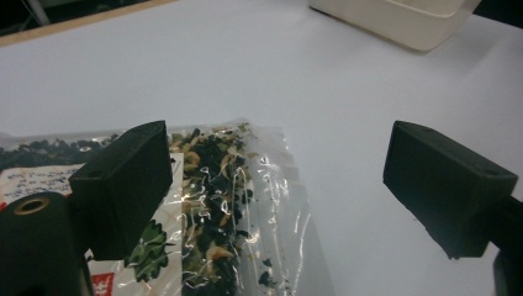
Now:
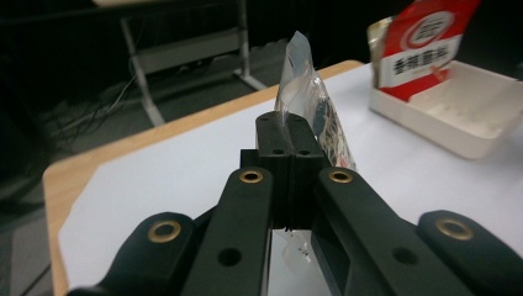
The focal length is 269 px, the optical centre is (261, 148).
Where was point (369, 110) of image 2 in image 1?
[309, 8]
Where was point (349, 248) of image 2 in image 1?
on the gripper
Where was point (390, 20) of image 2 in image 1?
out of view
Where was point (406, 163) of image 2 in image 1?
[351, 58]
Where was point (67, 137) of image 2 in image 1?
out of view
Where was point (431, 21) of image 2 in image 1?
out of view
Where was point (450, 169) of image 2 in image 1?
[401, 63]
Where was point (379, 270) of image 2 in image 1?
on the gripper
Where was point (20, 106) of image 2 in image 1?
out of view
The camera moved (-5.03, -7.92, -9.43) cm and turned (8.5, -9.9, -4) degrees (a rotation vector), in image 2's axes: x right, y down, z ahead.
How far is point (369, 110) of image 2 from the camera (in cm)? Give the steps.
In image 1: (309, 8)
Lens distortion: small
Corrected for the turn = (309, 8) rotated by (-8.5, 9.9, 4) degrees = (363, 55)
Parallax in y = 55 - 110 = -55 px
Pixels from centre = 55 - 148 = -93 px
Depth = (focal length * move down - pixels from centre * move ahead) / parallax = (269 * (-7.92) - (-93) * (-9.43)) / (-55) = (-2130.48 - 876.99) / (-55) = -3007.47 / (-55) = 54.7 cm
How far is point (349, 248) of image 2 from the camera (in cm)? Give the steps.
In image 1: it moves with the camera, so can't triangulate
Estimated depth: about 6.0 cm
